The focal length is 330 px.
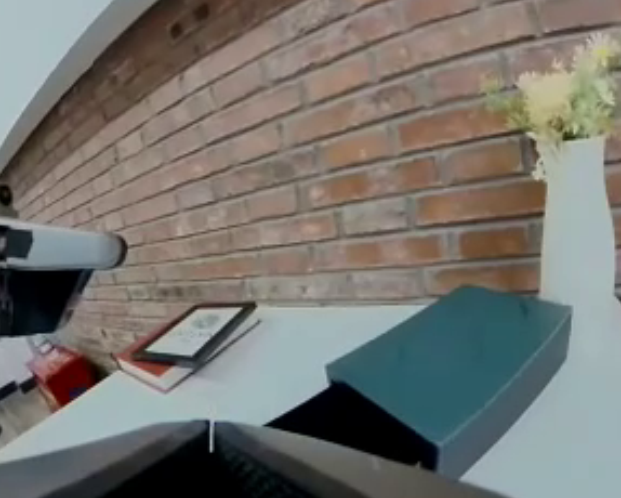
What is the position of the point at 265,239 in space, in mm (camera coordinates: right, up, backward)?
(-92, 21, -672)

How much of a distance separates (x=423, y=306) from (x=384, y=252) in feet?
0.378

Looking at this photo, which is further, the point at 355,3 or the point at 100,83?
the point at 100,83

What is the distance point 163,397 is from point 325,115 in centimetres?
52.9

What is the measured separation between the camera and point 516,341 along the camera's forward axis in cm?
31.5

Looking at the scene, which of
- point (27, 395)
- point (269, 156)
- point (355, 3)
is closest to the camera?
point (355, 3)

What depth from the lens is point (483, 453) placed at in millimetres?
268

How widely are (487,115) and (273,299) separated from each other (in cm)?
51.9

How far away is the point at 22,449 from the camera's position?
0.309 metres

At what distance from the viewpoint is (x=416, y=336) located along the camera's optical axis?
369 millimetres

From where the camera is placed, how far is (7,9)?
0.567 m

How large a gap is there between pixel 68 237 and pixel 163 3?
2.243 ft

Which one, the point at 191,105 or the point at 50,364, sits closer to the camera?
the point at 191,105

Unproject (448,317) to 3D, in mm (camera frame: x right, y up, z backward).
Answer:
(167, -78, -391)

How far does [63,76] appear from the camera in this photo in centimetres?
63.1

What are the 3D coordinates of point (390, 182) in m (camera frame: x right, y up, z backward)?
(0.131, 0.106, -0.543)

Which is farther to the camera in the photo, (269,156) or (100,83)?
(100,83)

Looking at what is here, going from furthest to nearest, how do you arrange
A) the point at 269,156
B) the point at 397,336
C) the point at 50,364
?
the point at 50,364
the point at 269,156
the point at 397,336

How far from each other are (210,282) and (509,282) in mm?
619

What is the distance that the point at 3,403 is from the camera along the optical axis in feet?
5.289

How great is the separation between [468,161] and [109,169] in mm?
871

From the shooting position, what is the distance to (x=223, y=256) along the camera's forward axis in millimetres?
732

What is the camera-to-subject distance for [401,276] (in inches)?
22.92
